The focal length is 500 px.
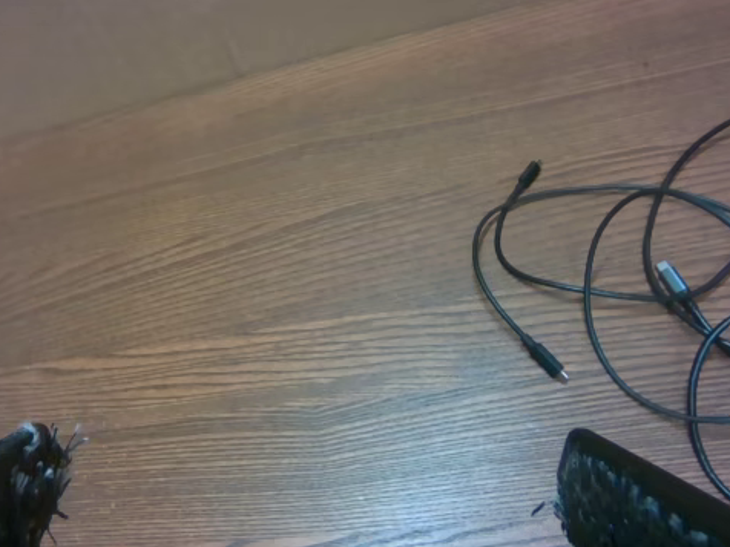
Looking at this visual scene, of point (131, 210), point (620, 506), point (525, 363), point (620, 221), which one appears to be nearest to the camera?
point (620, 506)

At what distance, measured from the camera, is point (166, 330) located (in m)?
0.447

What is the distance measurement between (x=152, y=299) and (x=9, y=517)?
42.0 centimetres

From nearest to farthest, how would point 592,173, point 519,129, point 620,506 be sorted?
point 620,506 < point 592,173 < point 519,129

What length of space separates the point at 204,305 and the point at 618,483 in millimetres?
419

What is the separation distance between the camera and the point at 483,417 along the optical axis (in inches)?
14.13

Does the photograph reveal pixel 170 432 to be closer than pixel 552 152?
Yes

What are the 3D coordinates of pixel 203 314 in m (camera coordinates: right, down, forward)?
(-0.150, 0.038, 0.448)

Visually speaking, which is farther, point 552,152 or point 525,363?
point 552,152

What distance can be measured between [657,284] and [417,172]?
222 mm

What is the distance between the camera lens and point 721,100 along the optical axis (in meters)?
0.470

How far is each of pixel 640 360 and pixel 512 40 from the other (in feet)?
1.260

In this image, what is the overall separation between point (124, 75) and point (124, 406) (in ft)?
1.449

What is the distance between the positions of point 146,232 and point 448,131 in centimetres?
33.6

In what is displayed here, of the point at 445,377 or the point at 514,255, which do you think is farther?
the point at 514,255

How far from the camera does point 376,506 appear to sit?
0.340 meters

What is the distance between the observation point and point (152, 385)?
0.419m

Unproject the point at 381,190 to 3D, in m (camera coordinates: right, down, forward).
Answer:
(0.014, -0.081, 0.487)

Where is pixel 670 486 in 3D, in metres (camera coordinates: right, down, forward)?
(0.044, 0.031, 0.075)

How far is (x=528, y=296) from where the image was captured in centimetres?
40.2

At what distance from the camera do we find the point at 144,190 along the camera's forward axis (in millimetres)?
555

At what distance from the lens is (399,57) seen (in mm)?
593

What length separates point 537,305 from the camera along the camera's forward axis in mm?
397
